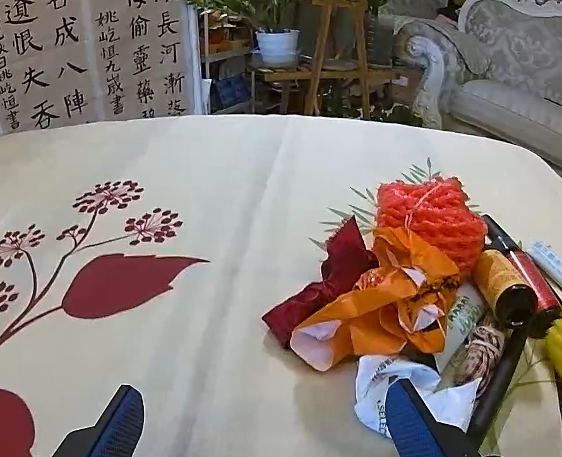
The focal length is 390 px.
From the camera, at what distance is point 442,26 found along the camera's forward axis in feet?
5.067

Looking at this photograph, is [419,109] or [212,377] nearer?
[212,377]

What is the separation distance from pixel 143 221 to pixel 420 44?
172.0 cm

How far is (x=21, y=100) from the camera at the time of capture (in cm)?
76.1

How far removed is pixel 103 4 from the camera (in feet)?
2.684

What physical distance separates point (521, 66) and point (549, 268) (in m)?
2.131

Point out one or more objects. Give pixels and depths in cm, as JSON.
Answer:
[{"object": "floral tablecloth", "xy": [195, 169], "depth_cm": 32.2}, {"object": "white wrapper", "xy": [372, 384], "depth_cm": 13.5}]

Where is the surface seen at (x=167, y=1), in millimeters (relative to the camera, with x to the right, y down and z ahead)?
(-313, -672, 953)

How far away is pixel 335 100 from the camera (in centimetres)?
150.9

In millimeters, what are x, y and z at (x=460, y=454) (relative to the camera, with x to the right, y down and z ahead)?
(43, 50, 72)

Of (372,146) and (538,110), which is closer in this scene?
(372,146)

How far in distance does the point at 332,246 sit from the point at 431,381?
0.262 ft

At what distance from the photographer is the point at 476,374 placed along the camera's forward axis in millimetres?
146

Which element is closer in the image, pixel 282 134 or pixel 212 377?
pixel 212 377

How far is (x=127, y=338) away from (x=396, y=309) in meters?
0.125

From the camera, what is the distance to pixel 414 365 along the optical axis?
0.135 metres

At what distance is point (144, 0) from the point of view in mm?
901

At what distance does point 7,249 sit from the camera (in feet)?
0.746
